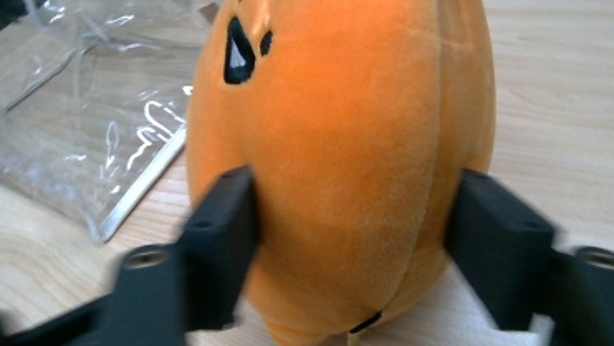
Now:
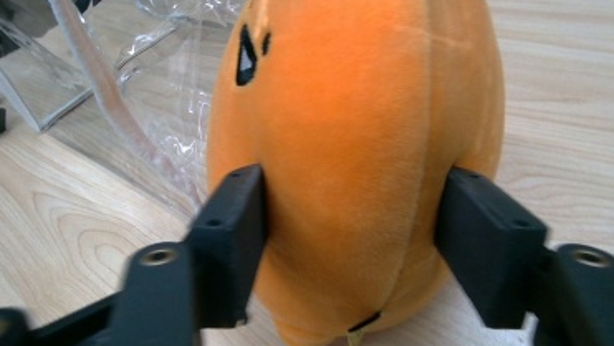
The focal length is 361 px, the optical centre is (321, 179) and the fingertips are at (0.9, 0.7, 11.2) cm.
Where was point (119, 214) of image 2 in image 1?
[20, 231]
